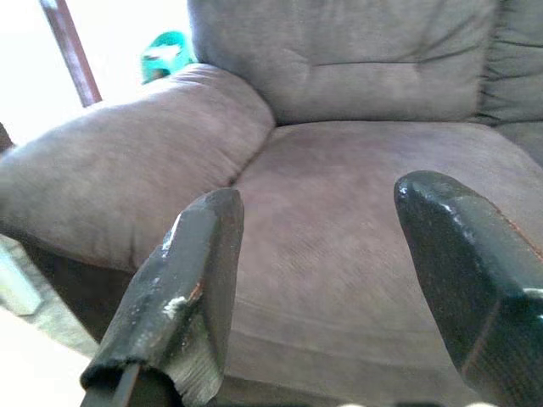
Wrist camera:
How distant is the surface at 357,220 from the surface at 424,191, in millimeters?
about 357 millimeters

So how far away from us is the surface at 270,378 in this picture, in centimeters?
about 44.7 centimeters

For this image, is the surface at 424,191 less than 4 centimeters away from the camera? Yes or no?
no

